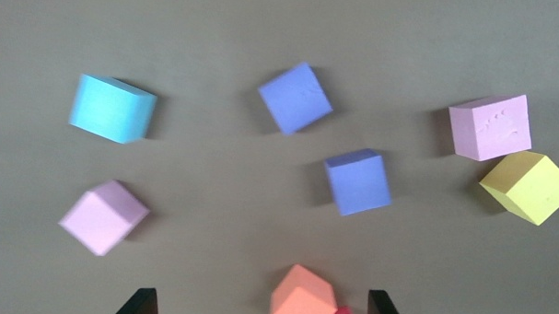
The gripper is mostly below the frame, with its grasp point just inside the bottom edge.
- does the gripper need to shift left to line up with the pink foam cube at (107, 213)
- yep
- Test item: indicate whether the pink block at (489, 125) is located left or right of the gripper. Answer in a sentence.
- In the photo, the pink block at (489, 125) is found to the right of the gripper.
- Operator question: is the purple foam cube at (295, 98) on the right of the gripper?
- yep
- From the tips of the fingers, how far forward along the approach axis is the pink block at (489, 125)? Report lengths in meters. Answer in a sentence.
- The forward distance from the fingertips along the gripper's pointing direction to the pink block at (489, 125) is 0.245 m.
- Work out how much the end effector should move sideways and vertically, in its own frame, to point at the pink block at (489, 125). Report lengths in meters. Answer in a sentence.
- The alignment correction needed for the pink block at (489, 125) in the gripper frame is 0.240 m to the right and 0.097 m up.
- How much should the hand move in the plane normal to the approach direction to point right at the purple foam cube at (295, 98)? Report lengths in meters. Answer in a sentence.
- To center the purple foam cube at (295, 98) on the tool axis, the gripper moves 0.021 m to the right and 0.127 m up.
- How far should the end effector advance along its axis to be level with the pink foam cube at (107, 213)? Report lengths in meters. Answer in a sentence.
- The forward offset of the pink foam cube at (107, 213) from the gripper's fingertips along the approach axis is 0.261 m.
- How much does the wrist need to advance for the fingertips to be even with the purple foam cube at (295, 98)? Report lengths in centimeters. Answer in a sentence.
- Along the gripper's pointing direction, the purple foam cube at (295, 98) lies ahead of the fingertips by 24.1 cm.
